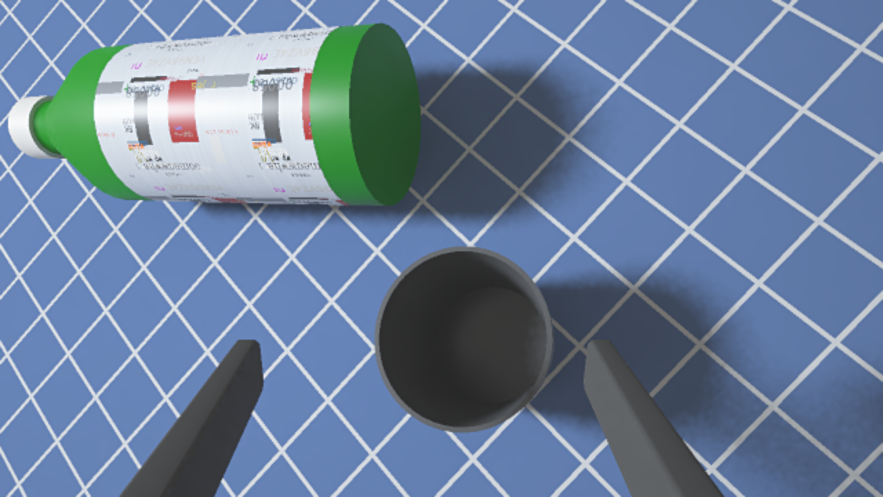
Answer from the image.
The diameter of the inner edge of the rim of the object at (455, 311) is 55 millimetres.
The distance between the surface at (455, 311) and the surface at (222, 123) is 113 millimetres.
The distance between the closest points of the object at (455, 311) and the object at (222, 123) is 36 millimetres.
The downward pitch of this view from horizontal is 69°.
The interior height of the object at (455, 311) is 46 millimetres.
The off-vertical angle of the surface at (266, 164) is 38°.
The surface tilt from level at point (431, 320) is 82°.
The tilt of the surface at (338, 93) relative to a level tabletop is 10°.
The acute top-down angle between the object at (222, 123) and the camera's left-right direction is 6°.
